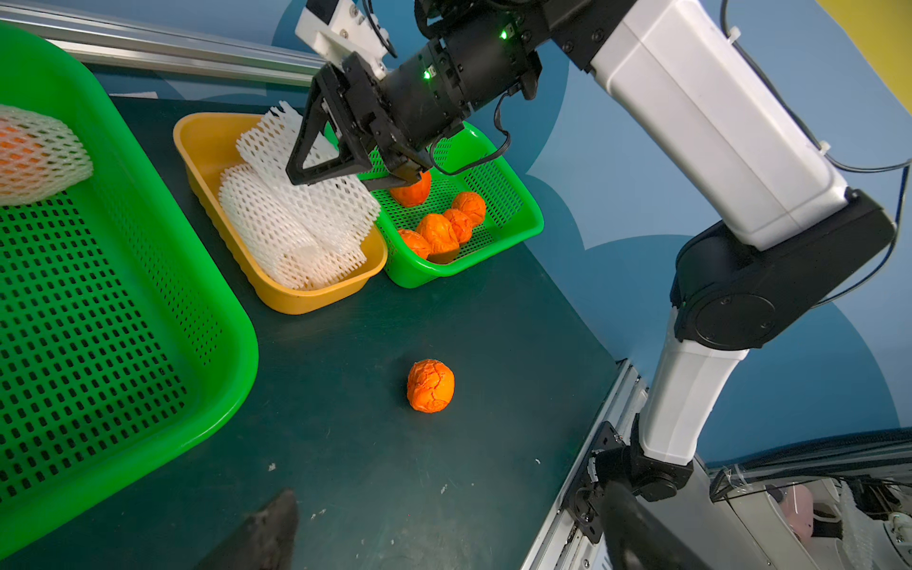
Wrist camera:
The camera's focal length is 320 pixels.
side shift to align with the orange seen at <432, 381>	Left 2.2 cm
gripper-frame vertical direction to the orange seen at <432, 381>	Down
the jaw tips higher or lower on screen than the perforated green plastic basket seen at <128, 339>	Lower
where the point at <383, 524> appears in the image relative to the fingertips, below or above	Below
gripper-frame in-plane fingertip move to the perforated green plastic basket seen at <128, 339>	Left 28.4 cm and down 6.6 cm
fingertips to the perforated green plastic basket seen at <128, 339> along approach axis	17.4 cm
